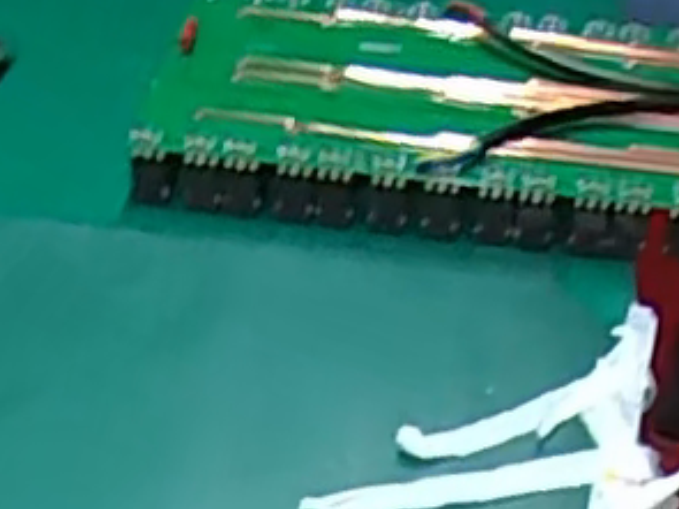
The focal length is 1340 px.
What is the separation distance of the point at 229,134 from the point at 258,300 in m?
0.074

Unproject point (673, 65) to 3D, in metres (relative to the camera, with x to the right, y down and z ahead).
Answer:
(0.151, -0.085, 0.602)

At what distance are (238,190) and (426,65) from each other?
0.106 metres

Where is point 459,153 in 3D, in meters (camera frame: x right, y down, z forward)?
(0.050, -0.042, 0.555)

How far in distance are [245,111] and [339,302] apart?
96 millimetres

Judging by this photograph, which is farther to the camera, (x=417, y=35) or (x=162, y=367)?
(x=417, y=35)

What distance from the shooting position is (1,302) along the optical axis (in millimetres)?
520

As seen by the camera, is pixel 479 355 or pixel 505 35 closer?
pixel 479 355

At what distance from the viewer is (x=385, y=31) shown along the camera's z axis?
2.065 ft

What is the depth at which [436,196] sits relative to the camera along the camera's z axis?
0.555 meters

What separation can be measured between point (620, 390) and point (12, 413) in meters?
0.221

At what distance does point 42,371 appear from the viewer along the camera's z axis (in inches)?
19.44

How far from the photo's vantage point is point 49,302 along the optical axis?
0.520 meters

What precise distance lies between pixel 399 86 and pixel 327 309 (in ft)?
0.374

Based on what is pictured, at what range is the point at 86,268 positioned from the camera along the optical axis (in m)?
0.540

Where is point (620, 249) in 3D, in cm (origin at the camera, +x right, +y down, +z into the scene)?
(12.1, -0.2, 57.3)

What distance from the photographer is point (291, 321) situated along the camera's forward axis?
528 mm

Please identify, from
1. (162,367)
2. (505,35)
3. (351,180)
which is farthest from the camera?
(505,35)

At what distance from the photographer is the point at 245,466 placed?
1.540 ft

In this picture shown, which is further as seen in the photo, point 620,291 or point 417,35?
point 417,35

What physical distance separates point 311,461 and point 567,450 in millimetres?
91

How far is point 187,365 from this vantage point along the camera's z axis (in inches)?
19.91

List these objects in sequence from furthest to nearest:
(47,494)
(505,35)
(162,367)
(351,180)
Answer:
(505,35)
(351,180)
(162,367)
(47,494)
